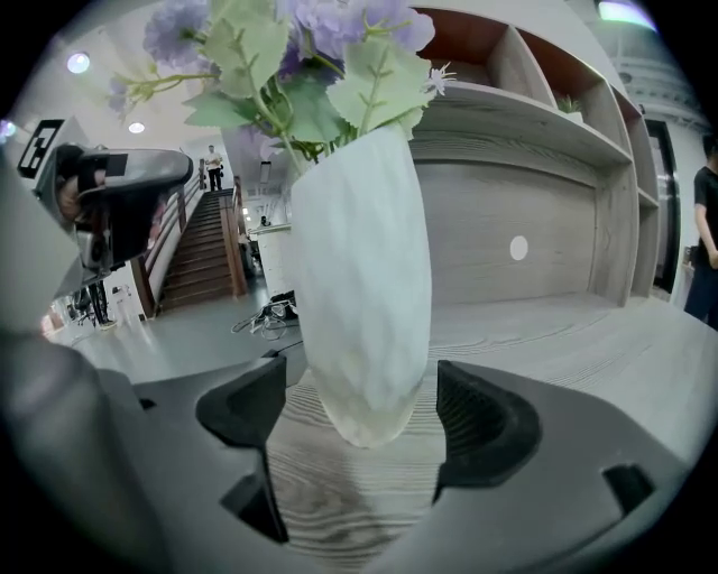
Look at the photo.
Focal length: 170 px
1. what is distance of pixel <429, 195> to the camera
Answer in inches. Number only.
10.7
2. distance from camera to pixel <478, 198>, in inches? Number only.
10.1
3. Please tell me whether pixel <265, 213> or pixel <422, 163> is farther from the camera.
pixel <265, 213>
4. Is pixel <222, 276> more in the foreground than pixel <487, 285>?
no
